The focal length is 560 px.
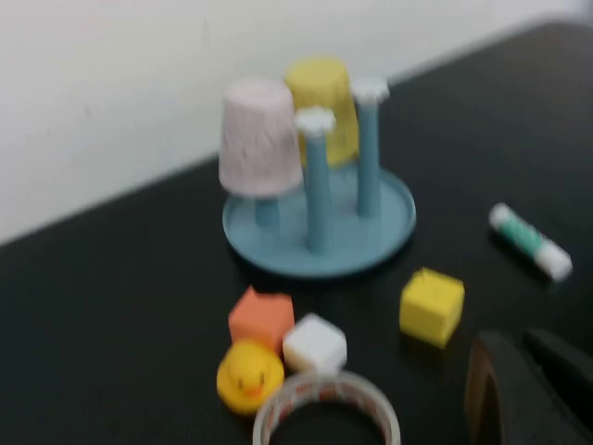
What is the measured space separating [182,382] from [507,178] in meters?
0.412

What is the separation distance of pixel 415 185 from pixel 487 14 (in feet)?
1.613

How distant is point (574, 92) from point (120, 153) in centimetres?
62.2

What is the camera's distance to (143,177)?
2.171 ft

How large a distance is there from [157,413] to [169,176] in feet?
1.113

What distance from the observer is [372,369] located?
0.417 metres

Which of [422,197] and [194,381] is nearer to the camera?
[194,381]

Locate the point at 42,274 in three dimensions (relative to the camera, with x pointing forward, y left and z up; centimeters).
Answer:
(53.1, 24.0, -4.4)

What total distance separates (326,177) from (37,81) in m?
0.293

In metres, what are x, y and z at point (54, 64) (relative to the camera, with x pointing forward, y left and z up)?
(0.543, 0.234, 0.156)

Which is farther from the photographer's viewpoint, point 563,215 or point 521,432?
point 563,215

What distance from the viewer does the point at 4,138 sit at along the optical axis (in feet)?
1.786

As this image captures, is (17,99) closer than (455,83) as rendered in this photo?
Yes

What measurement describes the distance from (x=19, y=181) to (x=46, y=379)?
9.23 inches

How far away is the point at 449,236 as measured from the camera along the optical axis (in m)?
0.543

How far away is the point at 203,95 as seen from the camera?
66.4cm

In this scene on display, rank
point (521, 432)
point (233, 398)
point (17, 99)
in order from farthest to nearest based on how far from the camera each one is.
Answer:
1. point (17, 99)
2. point (233, 398)
3. point (521, 432)

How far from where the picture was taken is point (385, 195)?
60.4cm

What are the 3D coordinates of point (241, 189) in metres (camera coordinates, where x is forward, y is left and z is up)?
(0.513, 0.053, 0.035)

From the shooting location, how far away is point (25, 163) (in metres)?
0.568

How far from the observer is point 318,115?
0.472 meters

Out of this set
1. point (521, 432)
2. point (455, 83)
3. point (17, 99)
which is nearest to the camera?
point (521, 432)

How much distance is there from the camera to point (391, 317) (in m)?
0.460
